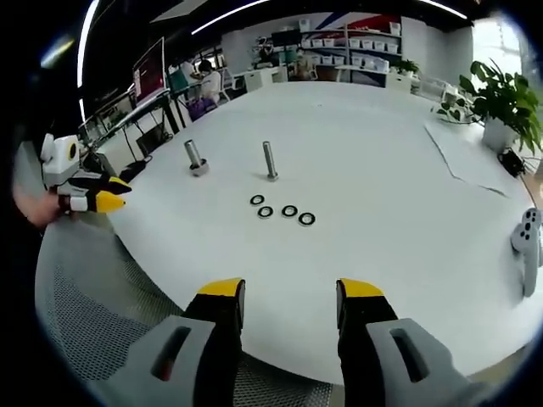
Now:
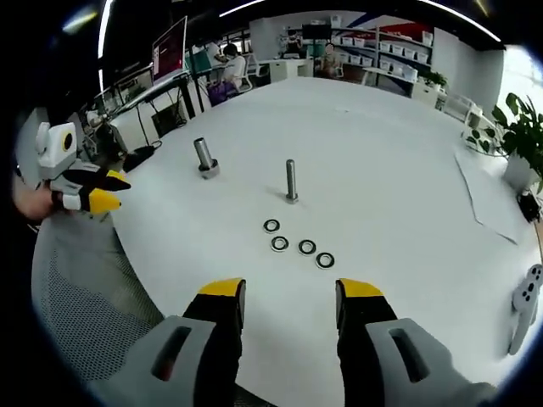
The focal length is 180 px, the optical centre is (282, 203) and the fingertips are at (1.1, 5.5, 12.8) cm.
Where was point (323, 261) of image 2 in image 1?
[304, 220]
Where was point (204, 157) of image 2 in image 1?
[194, 156]
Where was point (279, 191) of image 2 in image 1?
[261, 173]
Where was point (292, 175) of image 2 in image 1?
[269, 155]
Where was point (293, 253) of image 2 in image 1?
[277, 218]
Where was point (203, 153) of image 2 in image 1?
[193, 153]
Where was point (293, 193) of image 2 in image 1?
[273, 172]
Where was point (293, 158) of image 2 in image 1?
[269, 140]
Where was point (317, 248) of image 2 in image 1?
[299, 211]
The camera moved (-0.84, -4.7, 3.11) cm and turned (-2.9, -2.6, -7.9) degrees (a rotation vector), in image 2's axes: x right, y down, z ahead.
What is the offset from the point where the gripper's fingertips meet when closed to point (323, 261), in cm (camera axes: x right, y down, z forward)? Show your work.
Same point in image 1: (304, 220)
Lens distortion: too large to triangulate
Depth by eye ≈ 17.8 cm
Right of the camera ≈ 4.2 cm
Down from the camera ≈ 6.2 cm
From the fingertips = (right, down, depth) − fingertips = (4.2, 6.2, 17.8) − (1.1, 5.5, 12.8) = (3.1, 0.7, 5.0) cm
Between the fingers? no
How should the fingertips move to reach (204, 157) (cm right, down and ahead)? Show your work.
Same point in image 1: (194, 156)
Lens distortion: too large to triangulate
Depth by eye ≈ 26.2 cm
Right of the camera ≈ -12.6 cm
Down from the camera ≈ -7.4 cm
From the fingertips = (right, down, depth) − fingertips = (-12.6, -7.4, 26.2) − (1.1, 5.5, 12.8) = (-13.7, -12.9, 13.4) cm
Between the fingers? no
